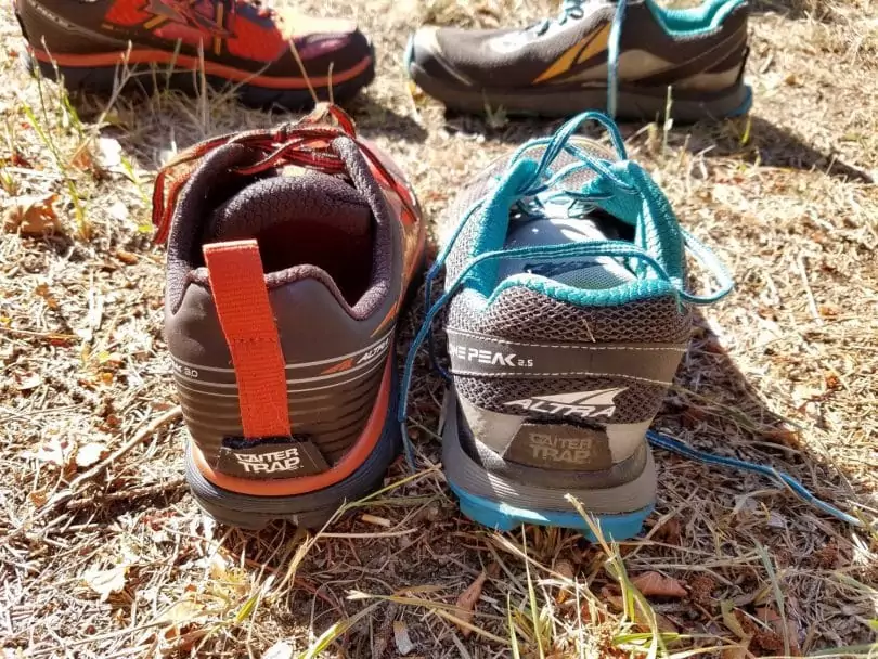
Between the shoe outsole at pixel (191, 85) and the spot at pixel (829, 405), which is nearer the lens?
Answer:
That's the spot at pixel (829, 405).
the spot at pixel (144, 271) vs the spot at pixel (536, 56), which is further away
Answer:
The farther one is the spot at pixel (536, 56).
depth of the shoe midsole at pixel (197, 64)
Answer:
Somewhere near 0.748 m.
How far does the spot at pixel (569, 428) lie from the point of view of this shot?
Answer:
Looks like 0.480 m.
